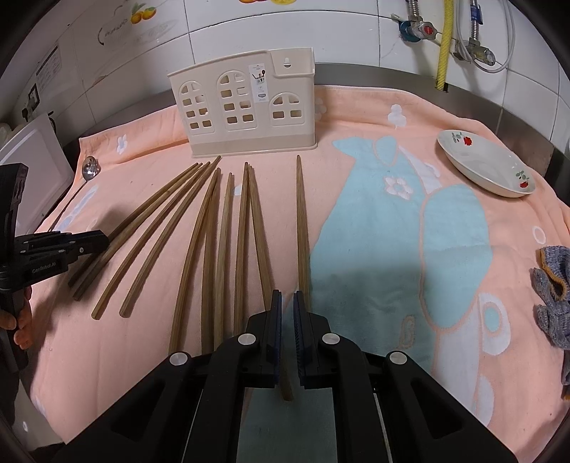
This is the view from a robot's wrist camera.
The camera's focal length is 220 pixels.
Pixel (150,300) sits 5.7 inches from the camera.
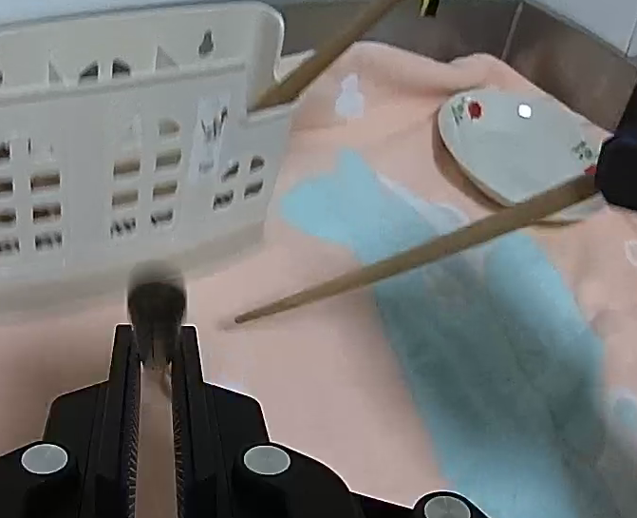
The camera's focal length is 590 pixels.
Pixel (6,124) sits 8.2 inches from the camera.
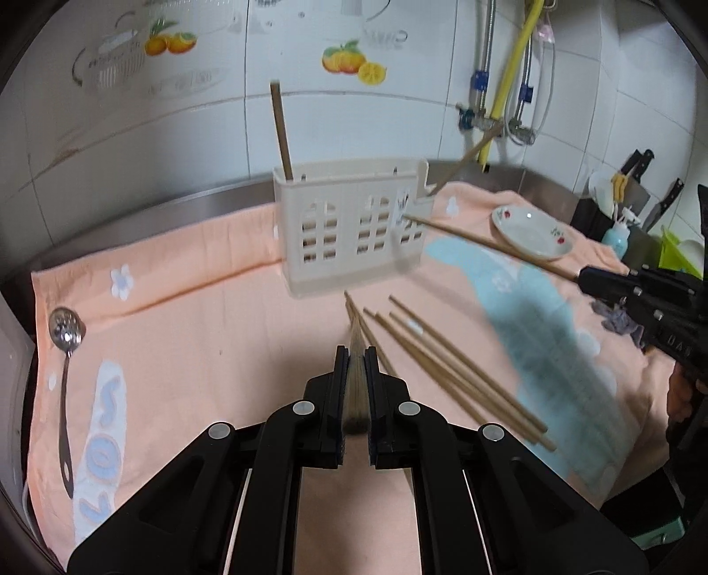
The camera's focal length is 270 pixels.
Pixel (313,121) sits 12.4 inches from the camera.
